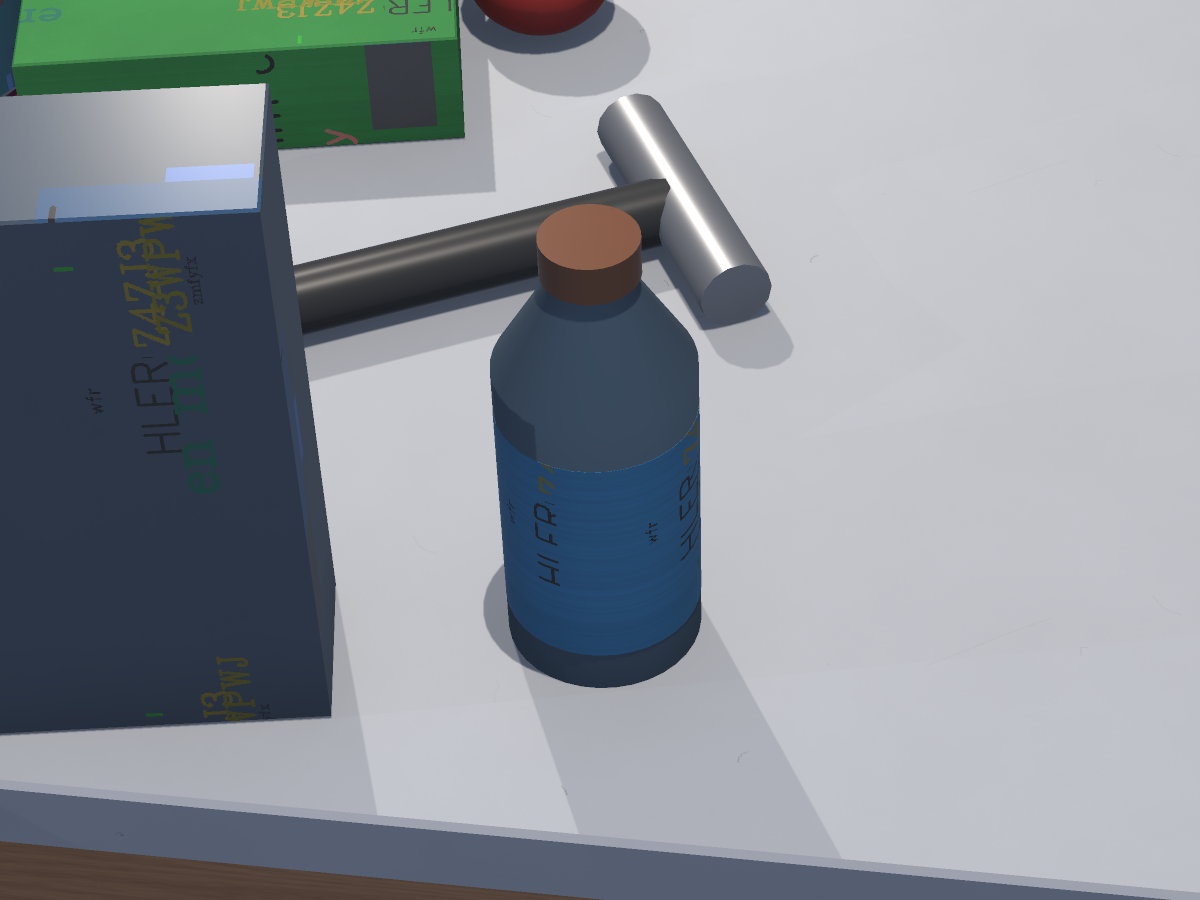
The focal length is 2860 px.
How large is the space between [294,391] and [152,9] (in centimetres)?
32.3

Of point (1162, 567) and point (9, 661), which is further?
point (1162, 567)

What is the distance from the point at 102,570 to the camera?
84.5cm

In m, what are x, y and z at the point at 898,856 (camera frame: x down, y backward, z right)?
(0.120, -0.846, 0.088)

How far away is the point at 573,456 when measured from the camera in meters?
0.832

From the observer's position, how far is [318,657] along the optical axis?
874 millimetres

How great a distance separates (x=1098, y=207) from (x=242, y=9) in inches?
13.13

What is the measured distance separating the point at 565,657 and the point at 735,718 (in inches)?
2.21

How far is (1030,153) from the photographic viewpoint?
1.094 meters

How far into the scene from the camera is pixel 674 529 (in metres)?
0.865

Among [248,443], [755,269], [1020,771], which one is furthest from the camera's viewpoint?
[755,269]

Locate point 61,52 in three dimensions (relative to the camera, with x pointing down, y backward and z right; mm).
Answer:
(-150, -1080, -203)

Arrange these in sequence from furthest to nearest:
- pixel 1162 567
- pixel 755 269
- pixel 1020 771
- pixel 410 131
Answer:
pixel 410 131, pixel 755 269, pixel 1162 567, pixel 1020 771

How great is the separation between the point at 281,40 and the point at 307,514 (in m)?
0.293

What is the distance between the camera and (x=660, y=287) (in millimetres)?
1042

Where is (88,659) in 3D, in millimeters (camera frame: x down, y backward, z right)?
(64, -871, -155)

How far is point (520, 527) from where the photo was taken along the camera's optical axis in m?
0.867

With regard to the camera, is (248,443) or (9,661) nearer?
(248,443)

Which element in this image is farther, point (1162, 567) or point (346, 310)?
point (346, 310)

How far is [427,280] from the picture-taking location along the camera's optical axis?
102.1 cm

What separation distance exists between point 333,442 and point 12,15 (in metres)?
0.256

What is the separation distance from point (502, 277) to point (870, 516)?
0.171 m

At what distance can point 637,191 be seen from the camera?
3.419 feet
